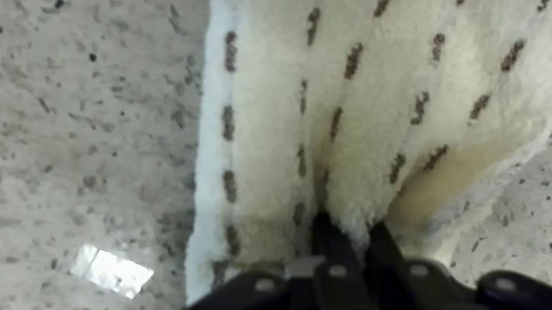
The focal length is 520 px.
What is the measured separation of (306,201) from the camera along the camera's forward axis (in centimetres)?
15.5

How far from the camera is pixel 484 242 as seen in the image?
0.194 m

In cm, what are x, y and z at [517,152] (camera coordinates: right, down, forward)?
(7.0, 0.0, 15.5)

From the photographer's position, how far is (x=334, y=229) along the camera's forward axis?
156mm

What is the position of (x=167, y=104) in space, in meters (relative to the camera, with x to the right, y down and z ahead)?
(-0.036, -0.017, 0.171)

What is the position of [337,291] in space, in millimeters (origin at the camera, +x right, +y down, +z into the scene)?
(14, 31, 117)

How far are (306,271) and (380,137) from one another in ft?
0.144

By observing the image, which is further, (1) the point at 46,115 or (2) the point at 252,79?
(1) the point at 46,115

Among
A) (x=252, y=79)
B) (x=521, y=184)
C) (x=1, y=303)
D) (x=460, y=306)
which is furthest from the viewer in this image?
(x=521, y=184)

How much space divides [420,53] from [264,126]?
0.046 meters

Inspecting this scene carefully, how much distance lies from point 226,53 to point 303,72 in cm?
2.1

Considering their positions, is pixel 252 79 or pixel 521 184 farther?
pixel 521 184

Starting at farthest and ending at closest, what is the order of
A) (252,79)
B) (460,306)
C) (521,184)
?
1. (521,184)
2. (252,79)
3. (460,306)

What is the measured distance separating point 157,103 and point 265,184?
0.158 feet

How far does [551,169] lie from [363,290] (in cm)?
11.5

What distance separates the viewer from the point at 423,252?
16.9 centimetres

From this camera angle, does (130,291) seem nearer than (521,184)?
Yes

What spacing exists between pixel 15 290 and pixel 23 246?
1.5cm

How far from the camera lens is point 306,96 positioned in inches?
5.79

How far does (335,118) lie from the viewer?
0.497ft

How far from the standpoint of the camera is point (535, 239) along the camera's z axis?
7.74 inches

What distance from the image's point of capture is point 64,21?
16.6 centimetres

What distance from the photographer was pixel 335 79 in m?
0.147
